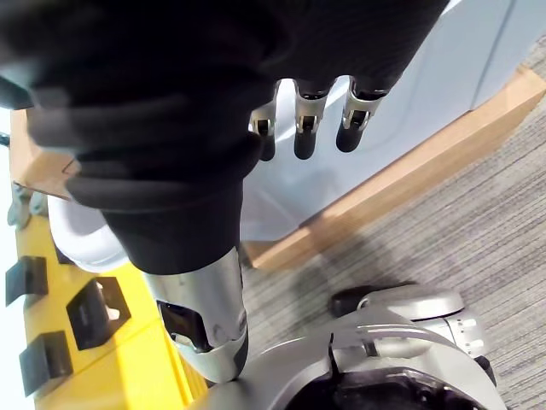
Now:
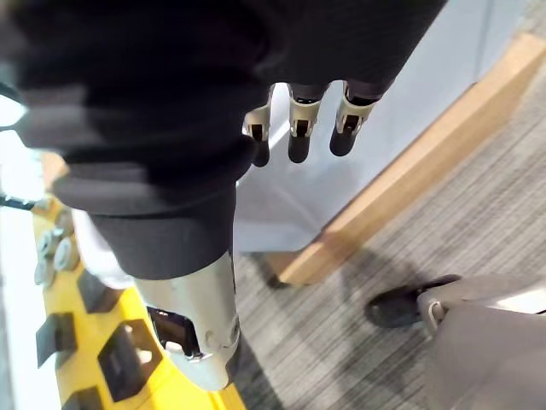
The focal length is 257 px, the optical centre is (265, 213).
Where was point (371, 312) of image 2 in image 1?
[333, 305]
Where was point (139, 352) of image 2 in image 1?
[108, 309]
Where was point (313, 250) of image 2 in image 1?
[289, 243]
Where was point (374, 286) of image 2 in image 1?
[342, 281]
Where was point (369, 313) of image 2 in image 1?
[331, 306]
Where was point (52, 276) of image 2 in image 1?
[26, 218]
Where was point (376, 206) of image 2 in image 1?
[355, 210]
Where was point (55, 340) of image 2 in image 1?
[26, 283]
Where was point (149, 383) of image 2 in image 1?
[115, 338]
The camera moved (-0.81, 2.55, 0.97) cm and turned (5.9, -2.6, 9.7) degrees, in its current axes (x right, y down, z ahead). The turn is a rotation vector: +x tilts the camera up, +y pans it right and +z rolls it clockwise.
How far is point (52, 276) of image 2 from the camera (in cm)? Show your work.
In image 1: (26, 218)
Lens distortion: small
Corrected for the turn = (26, 218) rotated by (-5.9, 2.6, -9.7) degrees = (50, 282)
Disparity in y = 282 - 276 = 6 px, too small to triangulate
Depth by eye ≈ 77.7 cm
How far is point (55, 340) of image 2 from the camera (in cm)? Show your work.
In image 1: (26, 283)
Lens distortion: small
Corrected for the turn = (26, 283) rotated by (-5.9, 2.6, -9.7) degrees = (55, 348)
Disparity in y = 348 - 340 = 8 px, too small to triangulate
Depth by eye ≈ 62.0 cm
